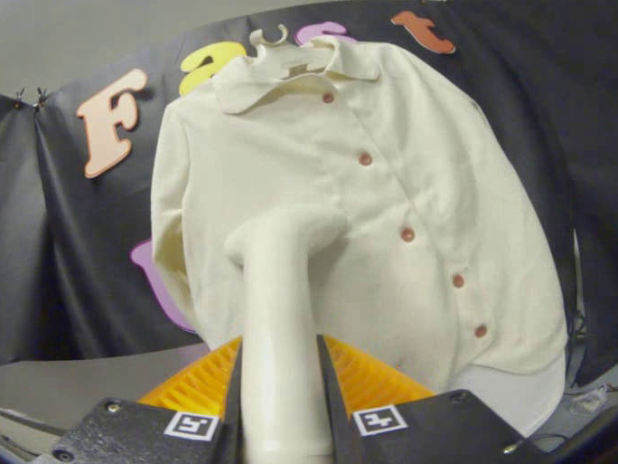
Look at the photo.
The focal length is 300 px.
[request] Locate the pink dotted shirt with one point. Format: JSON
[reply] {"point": null}
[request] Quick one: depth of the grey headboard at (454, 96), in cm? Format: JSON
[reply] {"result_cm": null}
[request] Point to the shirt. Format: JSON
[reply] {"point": [362, 210]}
